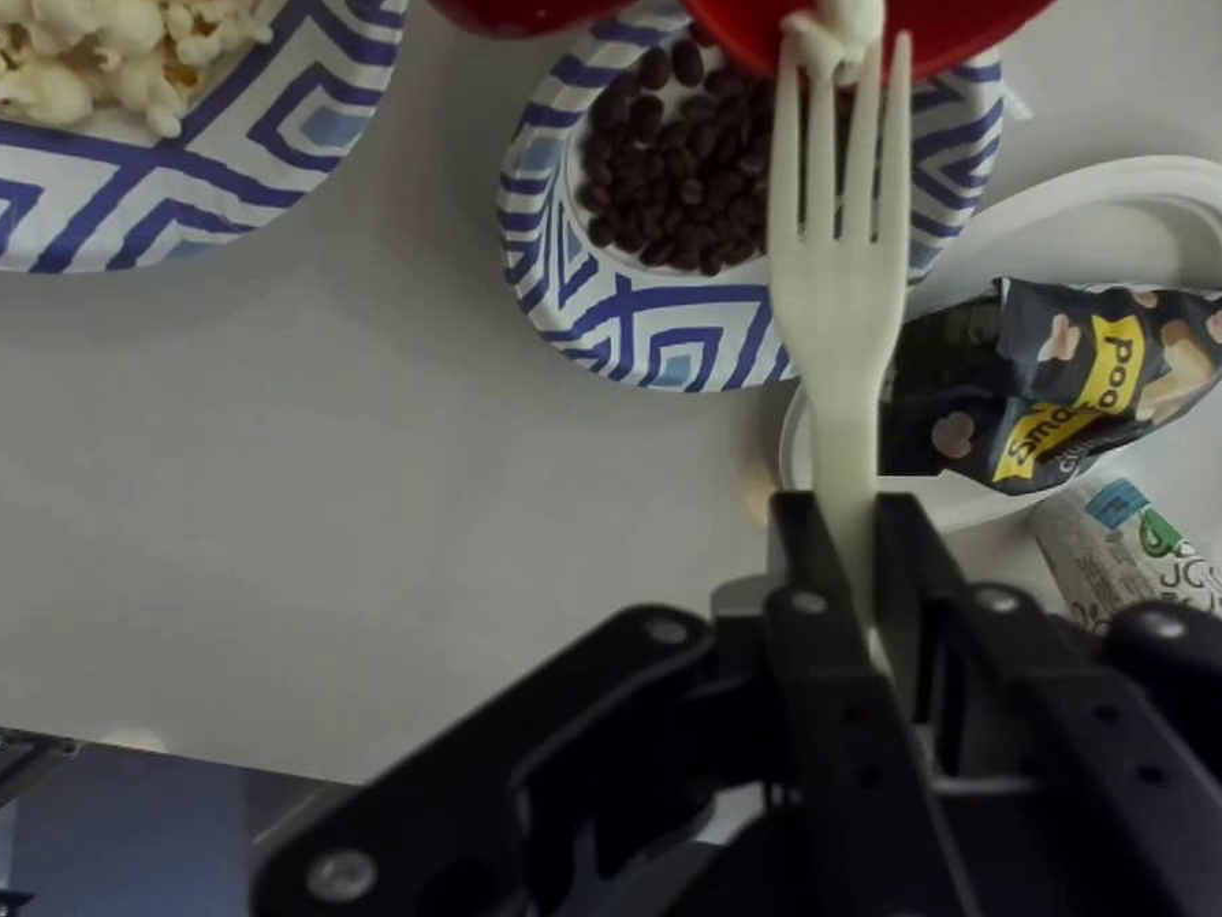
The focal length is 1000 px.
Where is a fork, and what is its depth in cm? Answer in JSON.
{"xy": [837, 286], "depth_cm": 17.1}
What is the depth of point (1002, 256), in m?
0.365
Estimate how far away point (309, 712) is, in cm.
50.6
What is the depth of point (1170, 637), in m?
0.116
